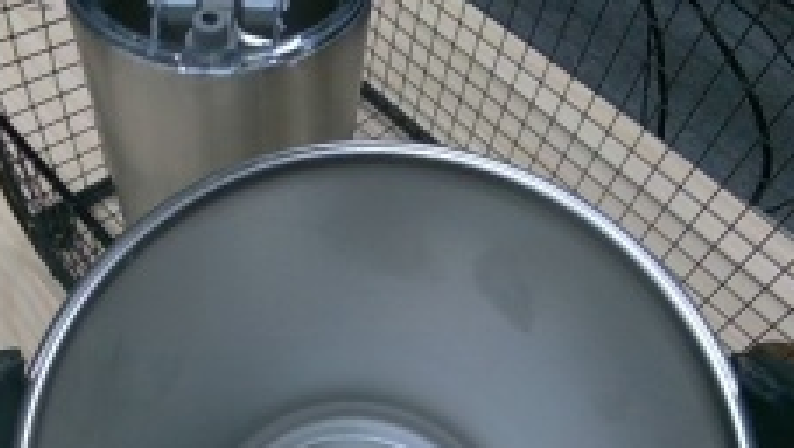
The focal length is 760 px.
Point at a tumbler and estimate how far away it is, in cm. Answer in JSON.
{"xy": [218, 71], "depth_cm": 18.9}
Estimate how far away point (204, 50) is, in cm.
19.0
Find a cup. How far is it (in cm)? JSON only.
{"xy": [386, 348], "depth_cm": 10.7}
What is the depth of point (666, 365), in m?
0.09
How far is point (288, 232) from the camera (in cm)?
9.8
